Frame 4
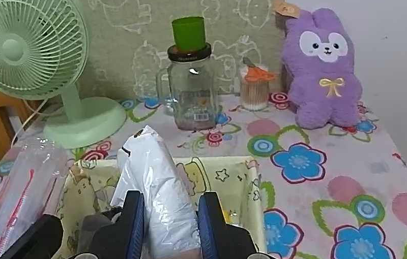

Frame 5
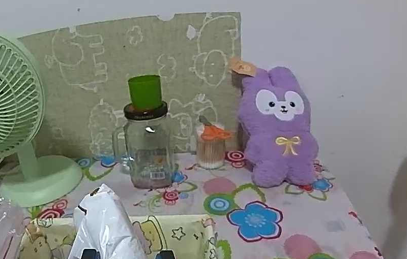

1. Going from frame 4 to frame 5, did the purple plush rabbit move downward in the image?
Yes
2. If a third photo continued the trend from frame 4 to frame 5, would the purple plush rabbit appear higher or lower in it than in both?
Lower
